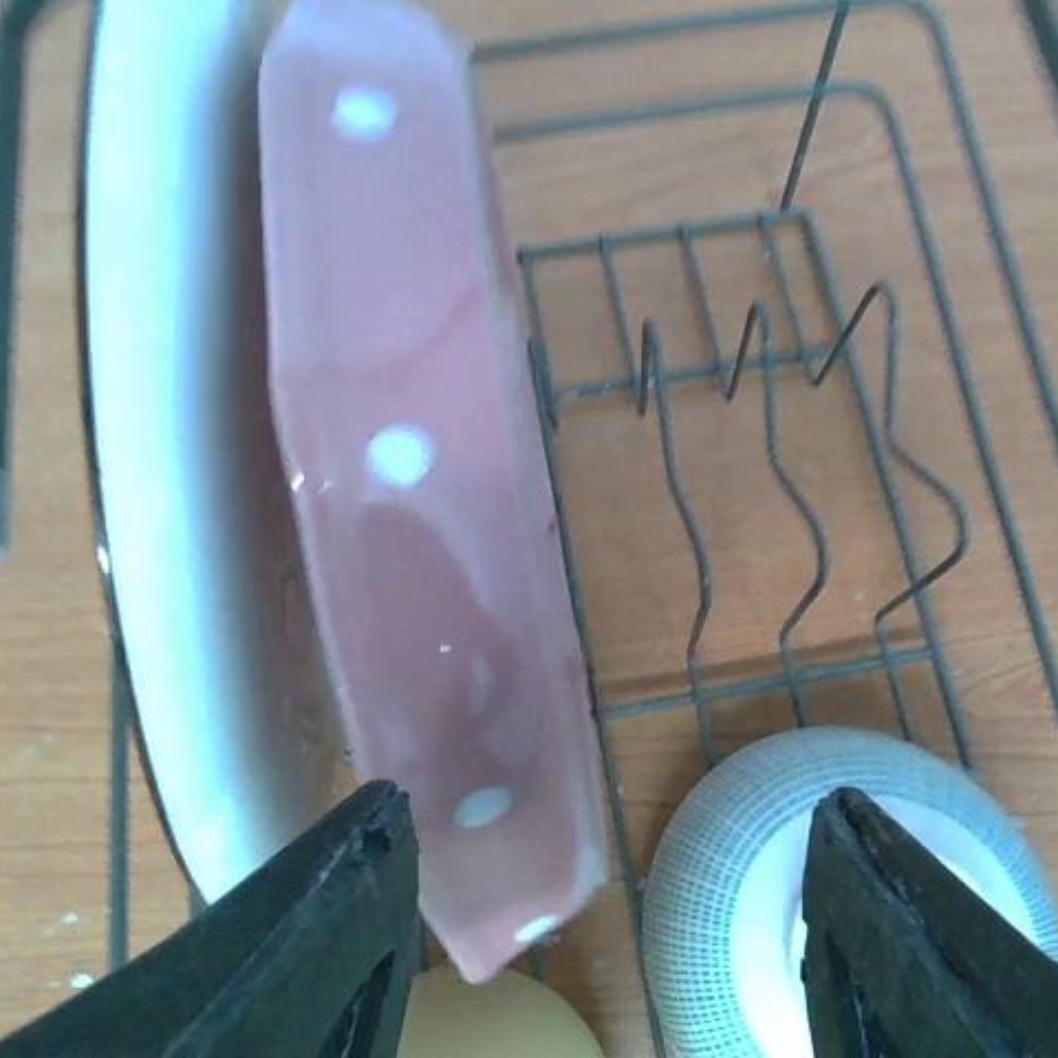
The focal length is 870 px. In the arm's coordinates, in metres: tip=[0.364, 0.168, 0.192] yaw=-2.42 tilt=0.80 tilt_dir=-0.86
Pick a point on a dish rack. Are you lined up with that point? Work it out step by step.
Dish rack: pixel (790, 340)
Spot straight below the gripper: (621, 813)
Gap right in the picture ≈ 0.063 m
Gap up in the picture ≈ 0.162 m
Picture right, in the arm's axes = (cos(yaw), sin(yaw)) = (cos(-2.42), sin(-2.42)) = (-0.751, -0.661)
Picture up, in the arm's axes = (-sin(yaw), cos(yaw)) = (0.661, -0.751)
Move = gap right * picture right + gap up * picture up = 0.063 * (-0.751, -0.661) + 0.162 * (0.661, -0.751) = (0.060, -0.163) m
Goal = tip + move = (0.364, 0.168) + (0.060, -0.163) = (0.424, 0.005) m
Distance to move = sqrt(0.060^2 + (-0.163)^2) = 0.174 m
Lined up (within 0.02 m)? 0.174 >= 0.02, so no
